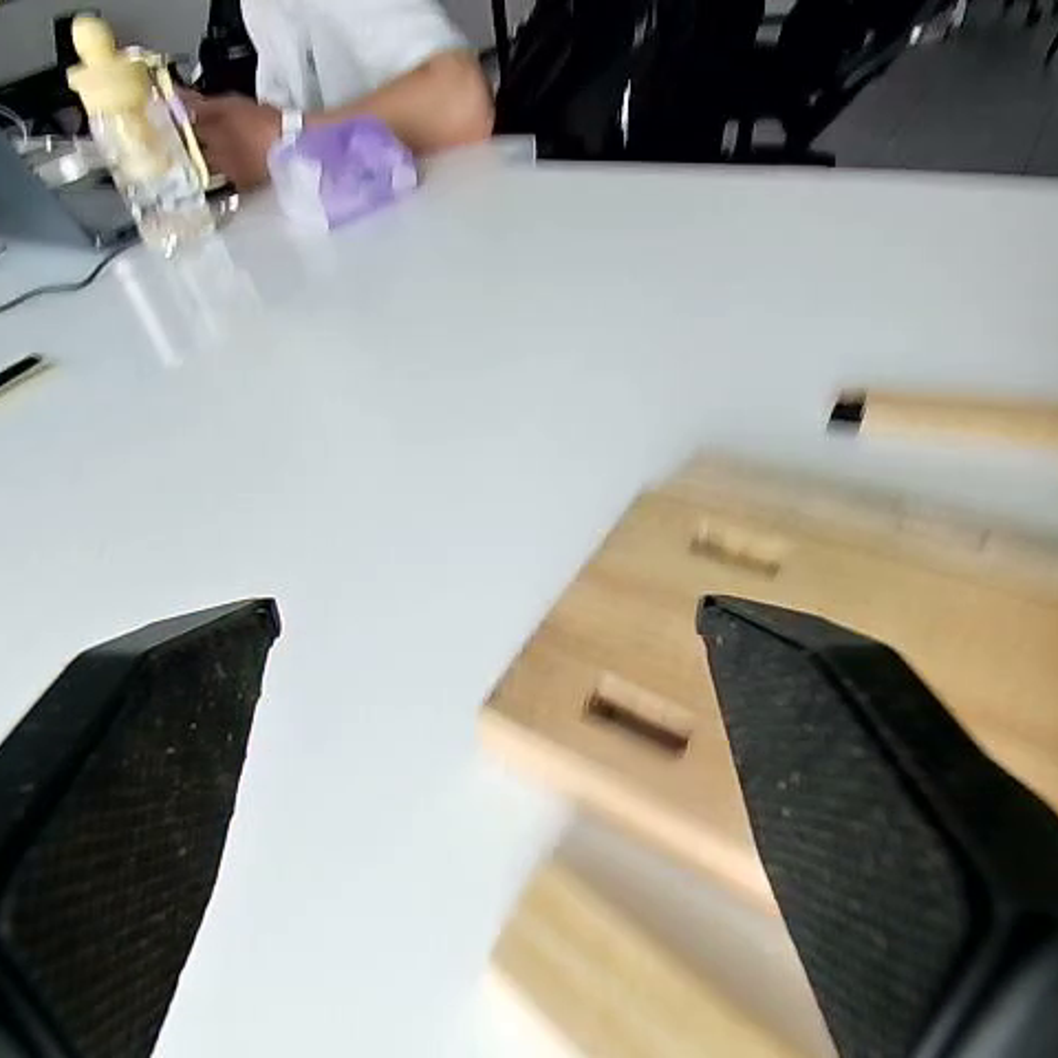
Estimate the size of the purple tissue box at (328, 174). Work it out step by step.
True size: about 14.5 cm
Edge pixels: (278, 195), (403, 143)
Size in pixels = sqrt((403 - 278)^2 + (195 - 143)^2) = 135 px
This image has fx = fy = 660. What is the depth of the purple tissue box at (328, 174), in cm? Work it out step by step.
Distance = focal length * true size / size in pixels = 660 * 14.5 / 135 = 70.9 cm
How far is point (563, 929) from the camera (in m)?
0.187
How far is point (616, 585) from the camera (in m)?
0.274
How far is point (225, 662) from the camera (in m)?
0.084
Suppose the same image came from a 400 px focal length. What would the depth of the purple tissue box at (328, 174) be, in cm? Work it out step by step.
Distance = focal length * true size / size in pixels = 400 * 14.5 / 135 = 43.0 cm
